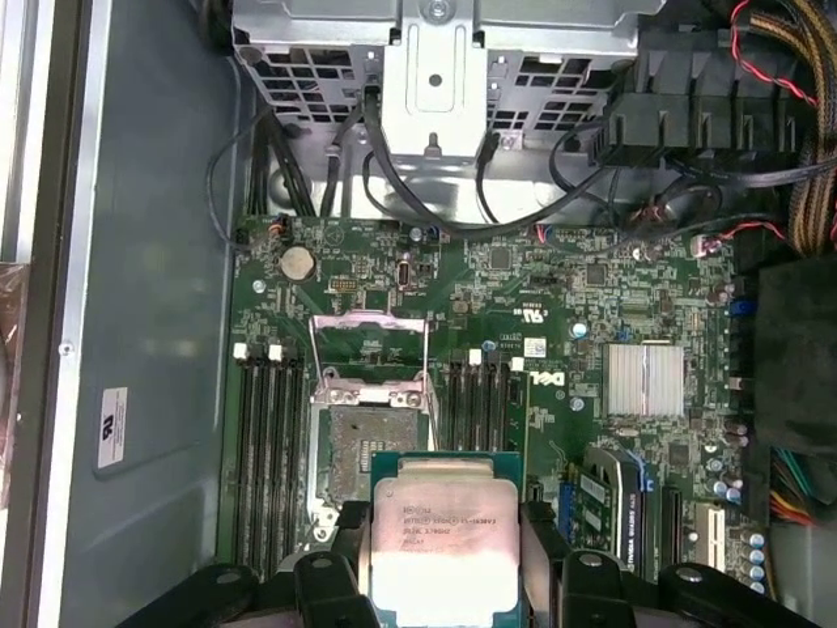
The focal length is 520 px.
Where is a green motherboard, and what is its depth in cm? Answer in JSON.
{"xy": [563, 352], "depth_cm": 31.1}
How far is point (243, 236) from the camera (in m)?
0.311
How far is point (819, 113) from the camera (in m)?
0.237
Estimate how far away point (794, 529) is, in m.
0.281
